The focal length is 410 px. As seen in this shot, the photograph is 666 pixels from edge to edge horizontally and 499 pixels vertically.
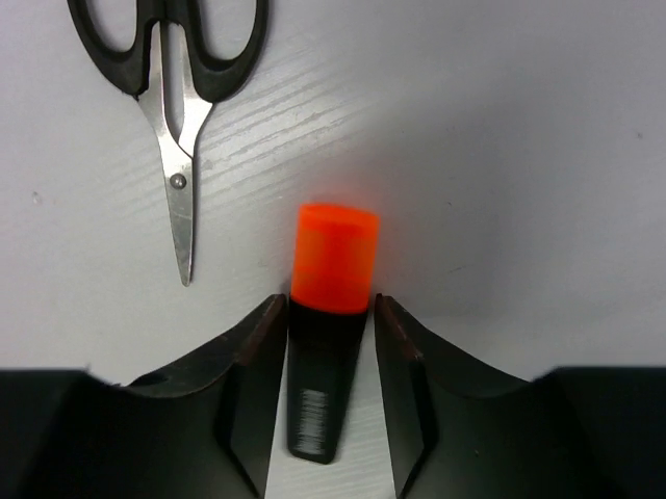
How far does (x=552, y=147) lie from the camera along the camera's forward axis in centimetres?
12.6

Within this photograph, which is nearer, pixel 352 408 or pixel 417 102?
pixel 417 102

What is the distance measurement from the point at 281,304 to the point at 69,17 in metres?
0.11

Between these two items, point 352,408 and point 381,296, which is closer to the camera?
point 381,296

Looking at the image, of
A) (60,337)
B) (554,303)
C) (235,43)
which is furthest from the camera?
(60,337)

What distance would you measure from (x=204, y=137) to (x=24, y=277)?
9.3 centimetres

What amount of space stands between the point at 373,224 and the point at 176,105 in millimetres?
73

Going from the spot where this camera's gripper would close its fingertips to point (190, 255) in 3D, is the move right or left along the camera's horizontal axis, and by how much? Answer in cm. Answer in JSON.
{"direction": "left", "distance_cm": 5.0}

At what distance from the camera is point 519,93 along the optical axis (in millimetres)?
122

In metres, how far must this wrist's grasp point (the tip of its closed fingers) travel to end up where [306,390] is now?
0.03

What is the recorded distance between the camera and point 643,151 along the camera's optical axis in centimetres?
12.5

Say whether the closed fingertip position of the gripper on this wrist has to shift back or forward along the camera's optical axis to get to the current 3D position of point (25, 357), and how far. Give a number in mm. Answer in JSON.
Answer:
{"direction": "forward", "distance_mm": 21}

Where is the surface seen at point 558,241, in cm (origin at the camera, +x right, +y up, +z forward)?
(7.7, 0.2, 13.6)

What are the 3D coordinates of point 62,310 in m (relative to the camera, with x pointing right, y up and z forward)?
(-0.105, -0.025, 0.161)

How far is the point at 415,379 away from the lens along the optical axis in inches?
2.96

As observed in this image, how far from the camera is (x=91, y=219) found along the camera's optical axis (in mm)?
146

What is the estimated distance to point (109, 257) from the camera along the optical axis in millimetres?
151

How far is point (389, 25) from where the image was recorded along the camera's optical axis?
0.12 metres

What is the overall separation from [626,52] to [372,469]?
177 millimetres

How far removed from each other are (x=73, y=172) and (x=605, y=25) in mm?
172

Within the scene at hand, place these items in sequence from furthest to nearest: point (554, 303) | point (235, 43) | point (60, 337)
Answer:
point (60, 337) > point (554, 303) > point (235, 43)

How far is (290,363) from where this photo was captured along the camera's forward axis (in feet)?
0.49

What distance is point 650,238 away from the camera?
0.13m

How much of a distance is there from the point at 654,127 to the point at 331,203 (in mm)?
101

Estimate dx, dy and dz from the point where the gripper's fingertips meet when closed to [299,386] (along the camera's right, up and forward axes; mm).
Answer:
(-11, -30, 2)

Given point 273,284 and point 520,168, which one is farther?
point 273,284

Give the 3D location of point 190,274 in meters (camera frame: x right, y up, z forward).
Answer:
(-0.051, -0.010, 0.151)
